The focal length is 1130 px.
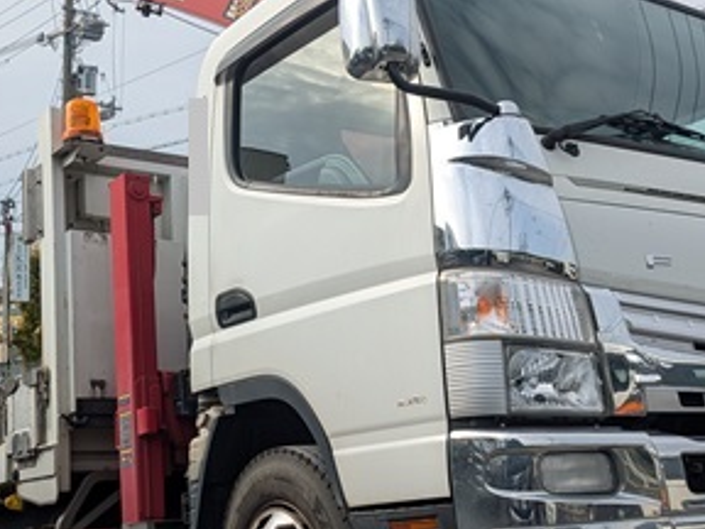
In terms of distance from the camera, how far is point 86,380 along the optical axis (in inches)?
164

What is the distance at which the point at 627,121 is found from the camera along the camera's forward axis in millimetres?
3134

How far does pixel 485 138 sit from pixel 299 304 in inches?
29.9

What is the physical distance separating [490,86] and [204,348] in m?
1.23

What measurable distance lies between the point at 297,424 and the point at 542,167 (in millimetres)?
1097

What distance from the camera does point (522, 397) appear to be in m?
2.61

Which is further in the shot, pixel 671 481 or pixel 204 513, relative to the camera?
pixel 204 513

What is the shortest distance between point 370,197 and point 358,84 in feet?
1.25

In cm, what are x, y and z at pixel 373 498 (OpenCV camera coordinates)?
(5, 58, 277)

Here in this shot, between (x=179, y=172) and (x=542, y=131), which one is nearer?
(x=542, y=131)

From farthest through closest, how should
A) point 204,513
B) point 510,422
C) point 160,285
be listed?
point 160,285, point 204,513, point 510,422

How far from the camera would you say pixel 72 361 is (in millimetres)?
4114

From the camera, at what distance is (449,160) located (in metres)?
2.77

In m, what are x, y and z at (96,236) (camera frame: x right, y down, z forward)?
(-0.97, -0.10, 4.29)

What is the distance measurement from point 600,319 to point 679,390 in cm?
28

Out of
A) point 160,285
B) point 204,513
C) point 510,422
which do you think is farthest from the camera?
point 160,285

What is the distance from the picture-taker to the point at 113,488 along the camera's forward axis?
4293 mm

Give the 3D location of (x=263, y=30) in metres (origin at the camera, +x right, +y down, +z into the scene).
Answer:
(-0.28, -0.72, 3.58)

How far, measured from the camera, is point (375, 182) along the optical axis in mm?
3007

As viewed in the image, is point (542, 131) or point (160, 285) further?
point (160, 285)

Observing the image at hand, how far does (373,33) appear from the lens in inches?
105

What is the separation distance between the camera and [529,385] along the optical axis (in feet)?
8.61

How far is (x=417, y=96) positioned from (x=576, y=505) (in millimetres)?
1080
